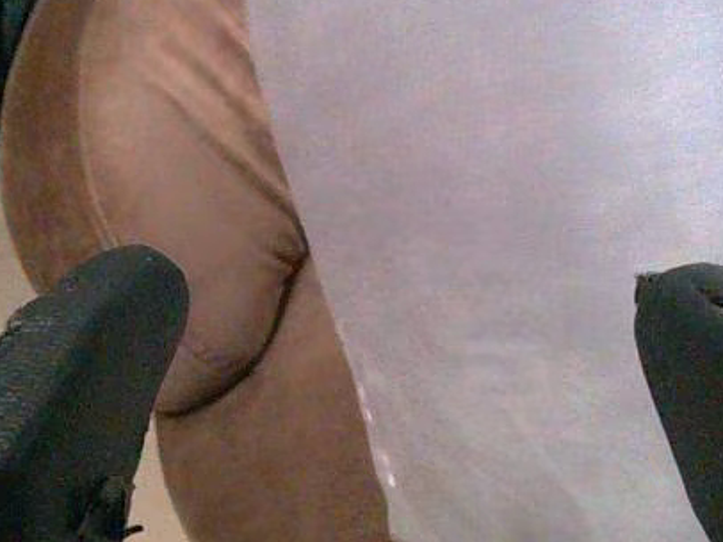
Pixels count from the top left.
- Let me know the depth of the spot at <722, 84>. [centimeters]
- approximately 25 cm
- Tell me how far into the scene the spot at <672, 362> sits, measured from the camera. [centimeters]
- approximately 9 cm
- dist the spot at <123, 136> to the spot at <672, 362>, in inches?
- approximately 21 in
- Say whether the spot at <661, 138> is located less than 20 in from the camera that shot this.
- yes
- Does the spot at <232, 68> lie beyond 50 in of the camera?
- no
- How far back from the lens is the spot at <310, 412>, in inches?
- approximately 24 in
